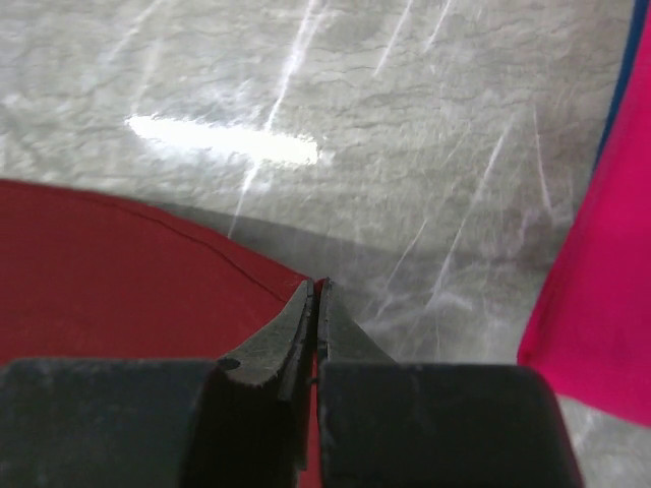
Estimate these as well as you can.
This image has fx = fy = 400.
Input: Find the distance between pixel x=106, y=220 and the camera.
A) 0.491 meters B) 0.240 meters C) 0.058 meters D) 0.118 meters
Output: B)
Input: Camera distance of pixel x=255, y=326?
A) 0.164 meters B) 0.233 meters C) 0.330 meters
Output: B)
Input: Tell me how far into the scene pixel x=161, y=402 sits, measured from the camera.
A) 0.003 meters B) 0.032 meters C) 0.007 meters D) 0.014 meters
Output: B)
